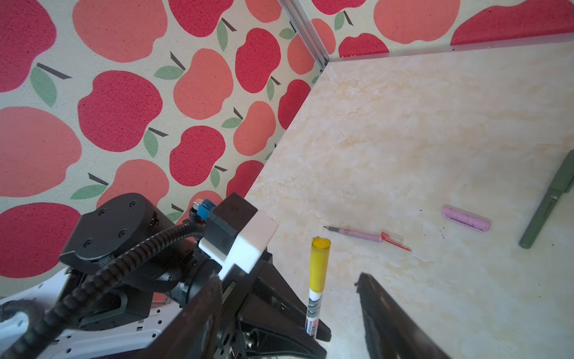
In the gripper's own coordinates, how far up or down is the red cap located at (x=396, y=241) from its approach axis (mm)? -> 174 millimetres down
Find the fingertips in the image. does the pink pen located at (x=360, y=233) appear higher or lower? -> higher
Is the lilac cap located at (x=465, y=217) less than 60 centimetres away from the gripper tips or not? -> yes
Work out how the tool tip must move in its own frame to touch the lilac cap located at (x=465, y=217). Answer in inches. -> 10.4 inches to the right, 4.2 inches down, 6.8 inches forward
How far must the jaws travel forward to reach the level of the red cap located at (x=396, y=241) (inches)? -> about 7.8 inches
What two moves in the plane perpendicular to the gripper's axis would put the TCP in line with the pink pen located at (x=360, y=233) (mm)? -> 141 millimetres to the right, 190 millimetres down
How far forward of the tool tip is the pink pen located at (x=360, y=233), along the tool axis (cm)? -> about 23.3 centimetres
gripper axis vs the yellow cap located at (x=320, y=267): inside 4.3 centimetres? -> yes
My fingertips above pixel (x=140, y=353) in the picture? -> yes
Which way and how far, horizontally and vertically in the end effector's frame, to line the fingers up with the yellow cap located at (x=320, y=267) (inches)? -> 0.8 inches to the right, 0.8 inches down
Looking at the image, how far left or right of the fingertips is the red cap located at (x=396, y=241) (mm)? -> 189 millimetres to the right
